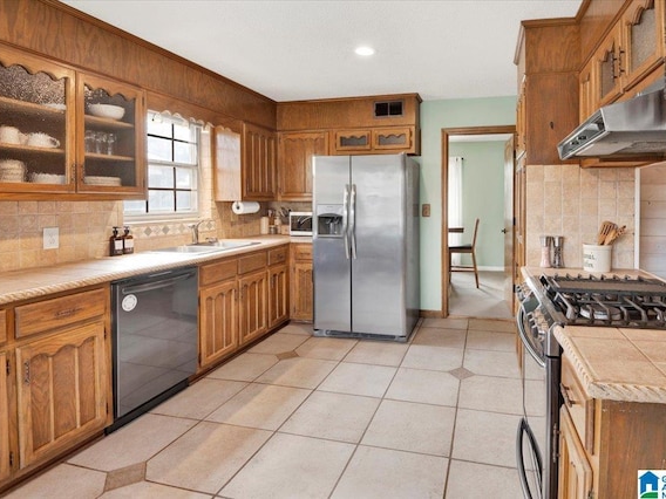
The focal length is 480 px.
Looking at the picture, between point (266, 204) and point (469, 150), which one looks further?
point (469, 150)

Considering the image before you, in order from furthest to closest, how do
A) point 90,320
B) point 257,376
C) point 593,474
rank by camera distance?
point 257,376 > point 90,320 > point 593,474

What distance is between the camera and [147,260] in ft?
10.1

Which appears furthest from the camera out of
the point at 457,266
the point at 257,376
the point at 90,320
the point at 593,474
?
the point at 457,266

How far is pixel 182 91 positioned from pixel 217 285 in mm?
1480

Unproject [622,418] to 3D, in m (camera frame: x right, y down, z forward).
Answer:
(0.66, 0.39, 1.09)

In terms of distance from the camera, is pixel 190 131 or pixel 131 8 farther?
pixel 190 131

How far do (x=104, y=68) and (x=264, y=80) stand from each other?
1623mm

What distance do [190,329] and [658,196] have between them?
2.97 m

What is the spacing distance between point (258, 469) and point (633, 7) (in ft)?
8.39

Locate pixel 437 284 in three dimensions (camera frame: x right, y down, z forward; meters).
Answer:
(1.12, 0.37, 5.13)

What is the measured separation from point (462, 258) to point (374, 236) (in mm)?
4721

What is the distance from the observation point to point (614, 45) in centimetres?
222

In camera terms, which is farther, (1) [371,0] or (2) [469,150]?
(2) [469,150]

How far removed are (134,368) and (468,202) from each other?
22.6 ft

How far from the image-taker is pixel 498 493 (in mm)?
2026

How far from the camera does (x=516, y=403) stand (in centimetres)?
292

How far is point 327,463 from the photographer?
230 cm

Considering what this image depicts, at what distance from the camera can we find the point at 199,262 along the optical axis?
3281 mm

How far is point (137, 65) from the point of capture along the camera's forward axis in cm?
318

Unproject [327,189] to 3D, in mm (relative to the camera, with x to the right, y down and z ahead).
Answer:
(-47, -552, 4411)

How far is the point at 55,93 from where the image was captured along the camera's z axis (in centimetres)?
260

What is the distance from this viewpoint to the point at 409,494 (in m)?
2.04
